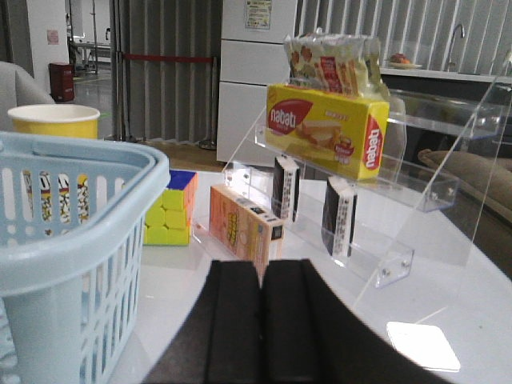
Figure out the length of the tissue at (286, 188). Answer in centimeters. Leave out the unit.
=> 8.2
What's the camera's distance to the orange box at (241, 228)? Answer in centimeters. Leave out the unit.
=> 53.1
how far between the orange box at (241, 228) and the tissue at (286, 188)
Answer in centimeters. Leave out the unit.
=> 8.6
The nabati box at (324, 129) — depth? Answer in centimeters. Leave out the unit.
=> 50.3
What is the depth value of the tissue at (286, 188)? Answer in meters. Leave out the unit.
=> 0.499
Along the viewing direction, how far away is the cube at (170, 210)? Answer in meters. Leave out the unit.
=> 0.563
